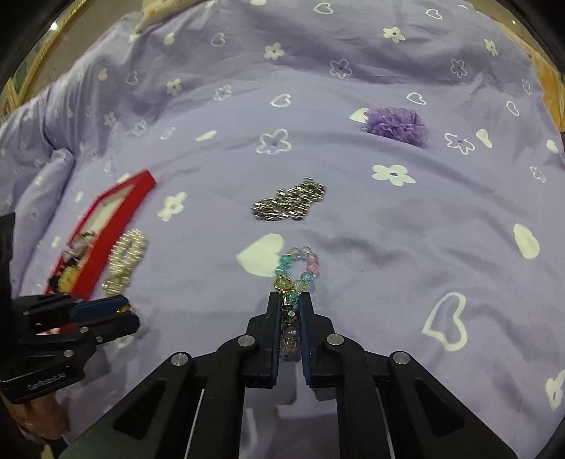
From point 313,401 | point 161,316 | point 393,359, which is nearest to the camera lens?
point 393,359

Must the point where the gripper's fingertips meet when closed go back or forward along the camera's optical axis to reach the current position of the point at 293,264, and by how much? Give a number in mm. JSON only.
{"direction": "forward", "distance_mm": 22}

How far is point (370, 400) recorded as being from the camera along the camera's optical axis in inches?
1.91

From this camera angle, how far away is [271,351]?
0.077m

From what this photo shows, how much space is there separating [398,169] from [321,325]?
169 millimetres

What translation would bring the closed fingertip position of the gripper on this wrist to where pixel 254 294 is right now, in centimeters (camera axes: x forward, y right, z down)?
(1.5, -2.3, -0.1)

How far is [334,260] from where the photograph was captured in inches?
5.69

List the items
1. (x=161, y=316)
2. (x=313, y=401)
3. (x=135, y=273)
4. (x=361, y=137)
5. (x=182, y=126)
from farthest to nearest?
(x=182, y=126)
(x=361, y=137)
(x=135, y=273)
(x=161, y=316)
(x=313, y=401)

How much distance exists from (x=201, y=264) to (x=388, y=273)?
0.143 metres

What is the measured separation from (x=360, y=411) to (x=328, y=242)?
0.119 meters

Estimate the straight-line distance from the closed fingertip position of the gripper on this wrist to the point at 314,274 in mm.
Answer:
26

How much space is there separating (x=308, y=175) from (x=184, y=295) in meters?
0.156

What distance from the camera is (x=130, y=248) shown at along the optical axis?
0.213 m

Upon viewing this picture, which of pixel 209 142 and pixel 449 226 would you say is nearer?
pixel 449 226

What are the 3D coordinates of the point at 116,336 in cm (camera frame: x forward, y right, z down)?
(11.1, -12.4, 6.8)

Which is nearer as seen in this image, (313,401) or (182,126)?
(313,401)

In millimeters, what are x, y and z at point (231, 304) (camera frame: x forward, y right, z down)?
(143, -39, 43)

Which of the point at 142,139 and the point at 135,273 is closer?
the point at 135,273

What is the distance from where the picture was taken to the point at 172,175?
27.8 cm

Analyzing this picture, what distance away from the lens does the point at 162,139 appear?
0.364m

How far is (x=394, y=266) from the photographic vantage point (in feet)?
0.424

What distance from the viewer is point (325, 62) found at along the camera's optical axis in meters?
0.304

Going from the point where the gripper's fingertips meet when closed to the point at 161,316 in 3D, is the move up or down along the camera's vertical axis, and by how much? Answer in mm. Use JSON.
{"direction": "down", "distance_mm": 22}

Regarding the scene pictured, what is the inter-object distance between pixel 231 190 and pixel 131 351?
0.183 meters

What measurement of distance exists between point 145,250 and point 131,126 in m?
0.452

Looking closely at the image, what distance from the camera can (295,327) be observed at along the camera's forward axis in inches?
4.67

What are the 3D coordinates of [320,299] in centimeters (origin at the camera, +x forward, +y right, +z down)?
(13.0, 2.1, 3.5)
